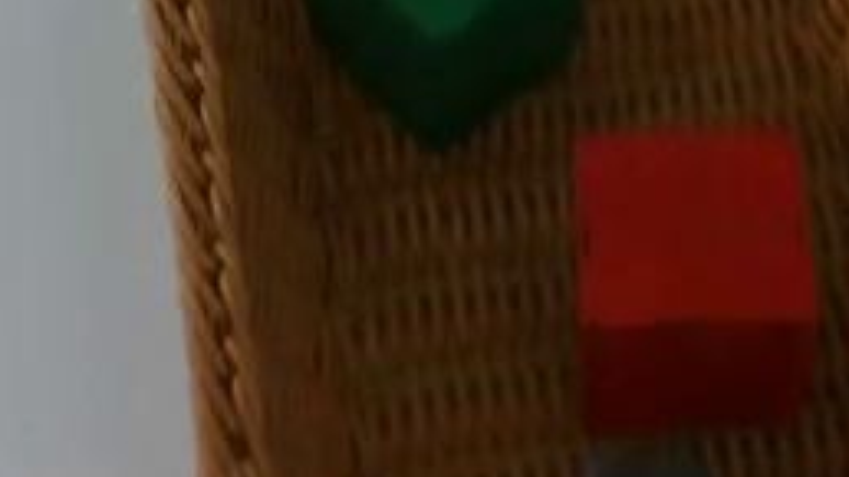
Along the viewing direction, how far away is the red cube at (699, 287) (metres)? Somewhere near 0.417m.
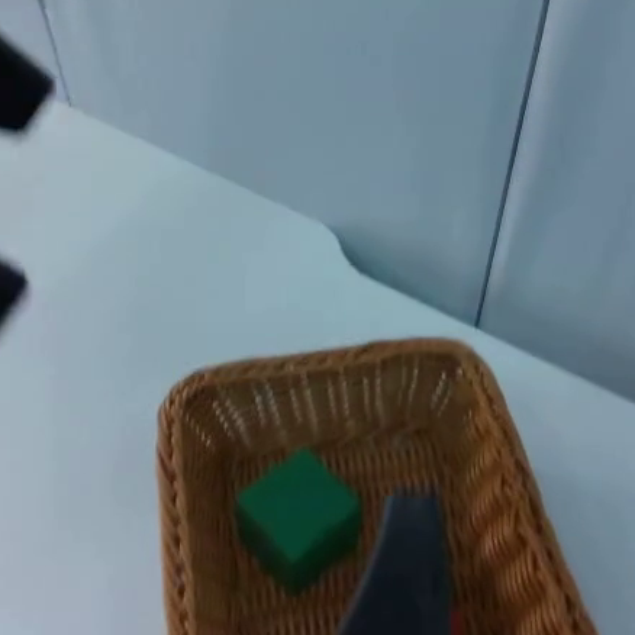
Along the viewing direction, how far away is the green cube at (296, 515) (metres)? Somewhere near 0.459m.
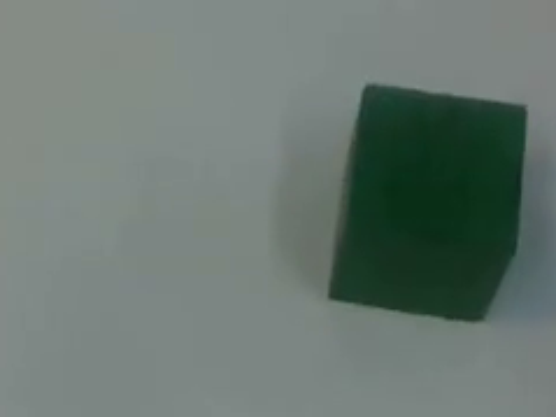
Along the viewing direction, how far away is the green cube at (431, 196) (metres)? Somewhere near 0.408m.
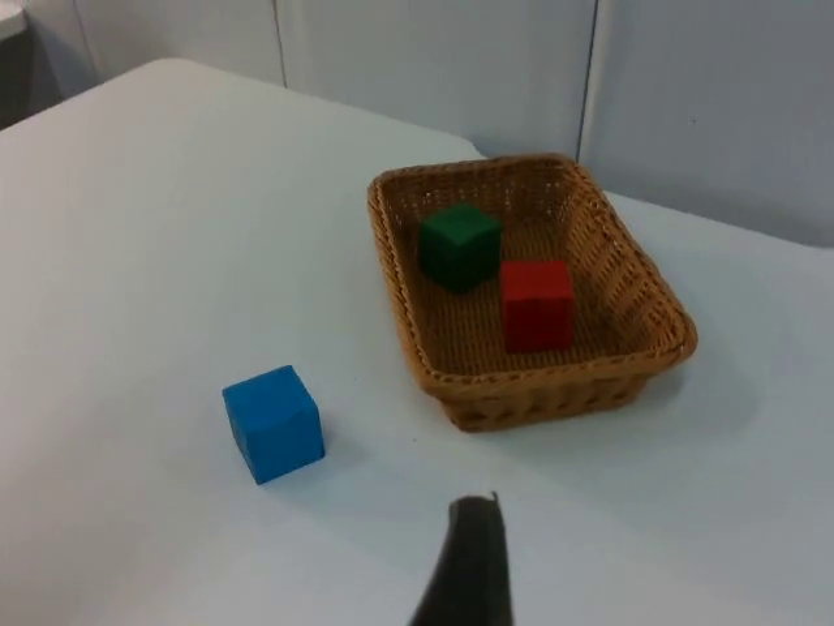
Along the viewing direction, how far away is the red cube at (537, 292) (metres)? Somewhere near 0.571m.
